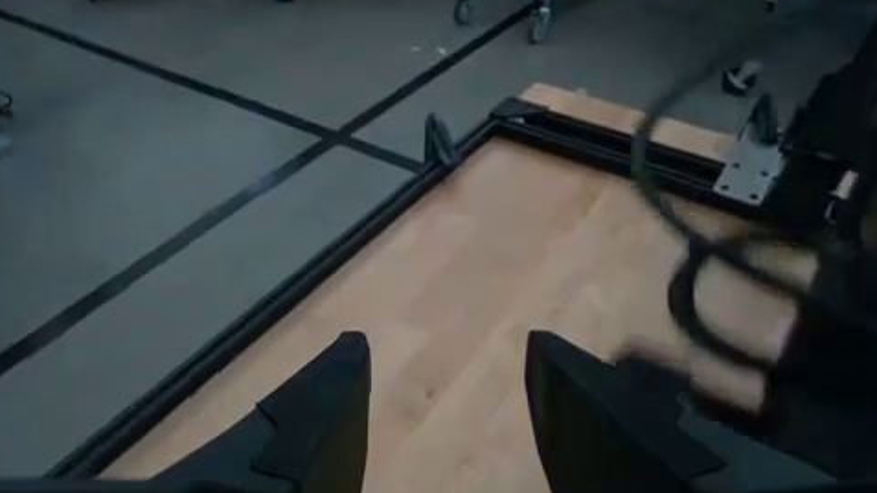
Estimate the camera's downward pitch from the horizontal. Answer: 41°
